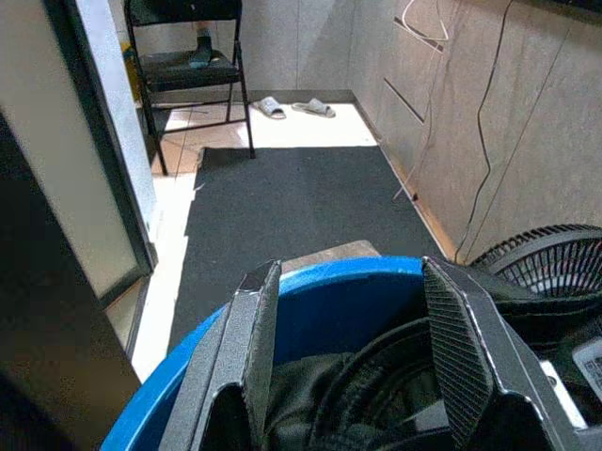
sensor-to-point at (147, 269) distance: 108.9 cm.
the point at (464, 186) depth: 110.4 cm.
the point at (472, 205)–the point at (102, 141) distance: 95.9 cm.
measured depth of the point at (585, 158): 71.4 cm.
